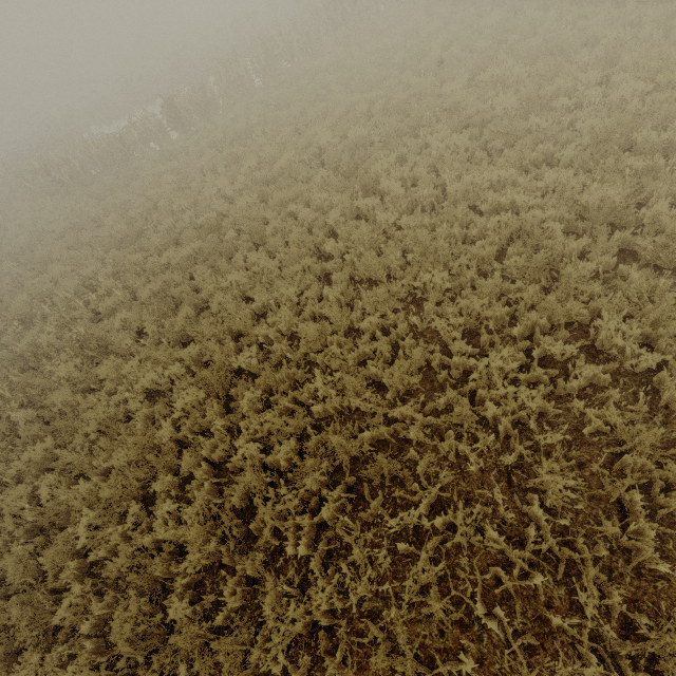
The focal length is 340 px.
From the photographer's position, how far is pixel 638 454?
11.5 feet

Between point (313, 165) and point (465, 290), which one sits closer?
point (465, 290)

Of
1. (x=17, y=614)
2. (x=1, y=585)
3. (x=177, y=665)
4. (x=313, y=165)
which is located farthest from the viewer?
(x=313, y=165)

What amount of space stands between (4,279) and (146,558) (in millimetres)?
13793

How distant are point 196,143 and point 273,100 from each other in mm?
4108

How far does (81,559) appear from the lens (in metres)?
5.30

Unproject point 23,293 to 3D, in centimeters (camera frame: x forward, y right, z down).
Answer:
(1145, -1065, -152)

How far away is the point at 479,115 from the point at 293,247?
5.79 metres

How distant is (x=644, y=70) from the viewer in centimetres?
745

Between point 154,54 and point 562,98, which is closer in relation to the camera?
point 562,98

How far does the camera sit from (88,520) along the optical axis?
18.0 feet

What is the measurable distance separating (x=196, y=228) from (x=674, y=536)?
483 inches

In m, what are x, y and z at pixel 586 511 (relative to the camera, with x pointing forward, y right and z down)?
(3.78, 2.78, 1.94)

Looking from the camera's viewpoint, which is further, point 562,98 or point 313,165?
point 313,165

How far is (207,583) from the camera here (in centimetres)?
463

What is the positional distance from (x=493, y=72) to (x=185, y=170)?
475 inches

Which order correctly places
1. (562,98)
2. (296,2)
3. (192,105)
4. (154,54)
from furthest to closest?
1. (154,54)
2. (296,2)
3. (192,105)
4. (562,98)

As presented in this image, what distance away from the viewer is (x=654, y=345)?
4.52 meters

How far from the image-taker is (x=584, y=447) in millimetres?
4133

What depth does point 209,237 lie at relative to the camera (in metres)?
9.84

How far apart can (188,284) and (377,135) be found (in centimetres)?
724

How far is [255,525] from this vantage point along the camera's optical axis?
4652 mm
